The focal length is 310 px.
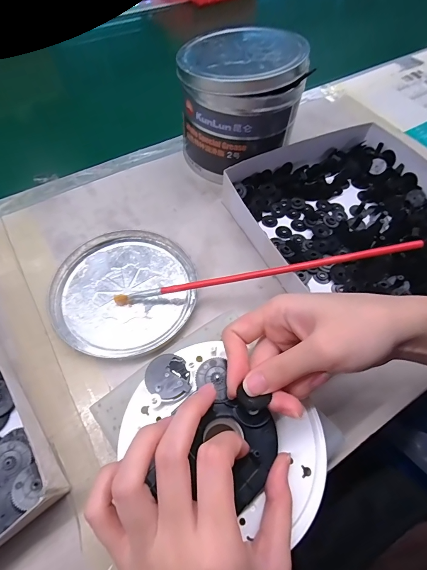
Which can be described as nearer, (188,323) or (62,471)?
(62,471)

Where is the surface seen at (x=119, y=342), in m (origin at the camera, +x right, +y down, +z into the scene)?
(-0.080, 0.048, 0.264)

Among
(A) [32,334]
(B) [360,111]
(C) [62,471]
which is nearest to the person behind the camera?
(C) [62,471]

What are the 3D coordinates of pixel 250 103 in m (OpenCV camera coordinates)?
(0.034, -0.167, 0.288)

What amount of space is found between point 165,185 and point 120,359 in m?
0.204

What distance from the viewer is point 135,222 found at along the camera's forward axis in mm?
332

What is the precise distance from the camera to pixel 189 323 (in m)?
0.277

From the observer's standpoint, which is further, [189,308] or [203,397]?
[189,308]

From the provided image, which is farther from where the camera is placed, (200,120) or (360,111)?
(360,111)

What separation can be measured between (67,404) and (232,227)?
0.724 feet

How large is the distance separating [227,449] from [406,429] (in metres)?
0.467

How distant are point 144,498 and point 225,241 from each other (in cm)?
23.7

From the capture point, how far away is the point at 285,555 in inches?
6.05

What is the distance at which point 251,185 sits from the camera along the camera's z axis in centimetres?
34.6

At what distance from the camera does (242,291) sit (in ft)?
0.967

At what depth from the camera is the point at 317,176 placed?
364 millimetres

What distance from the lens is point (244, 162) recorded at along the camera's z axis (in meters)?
0.339

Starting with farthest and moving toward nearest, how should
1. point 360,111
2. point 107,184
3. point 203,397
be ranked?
point 360,111
point 107,184
point 203,397

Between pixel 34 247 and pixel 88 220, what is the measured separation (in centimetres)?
5.8

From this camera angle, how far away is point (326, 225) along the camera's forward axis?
1.087 ft

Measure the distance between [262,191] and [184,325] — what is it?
0.177 m

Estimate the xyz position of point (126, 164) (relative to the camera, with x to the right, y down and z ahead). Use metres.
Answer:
(-0.105, -0.146, 0.378)

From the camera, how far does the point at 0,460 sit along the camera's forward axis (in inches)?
8.25
